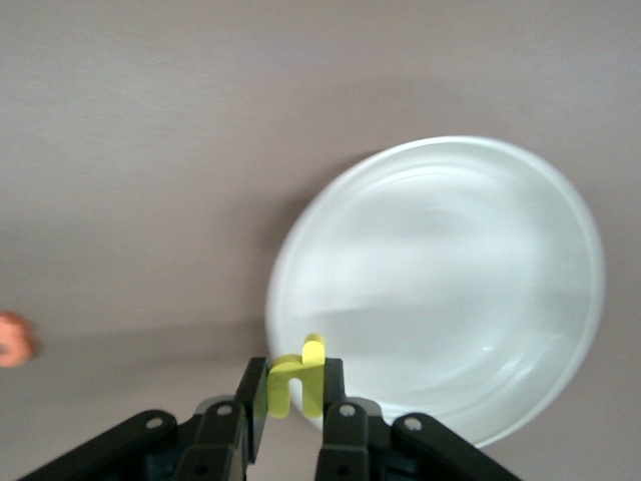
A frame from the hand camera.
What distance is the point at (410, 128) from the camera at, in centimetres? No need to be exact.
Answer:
22
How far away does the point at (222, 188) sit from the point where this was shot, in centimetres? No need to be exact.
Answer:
22
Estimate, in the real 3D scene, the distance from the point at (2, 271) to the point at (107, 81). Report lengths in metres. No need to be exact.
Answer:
0.12
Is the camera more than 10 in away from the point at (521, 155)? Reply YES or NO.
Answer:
NO
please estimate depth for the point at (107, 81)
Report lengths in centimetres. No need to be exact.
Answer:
20
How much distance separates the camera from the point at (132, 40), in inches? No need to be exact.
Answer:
8
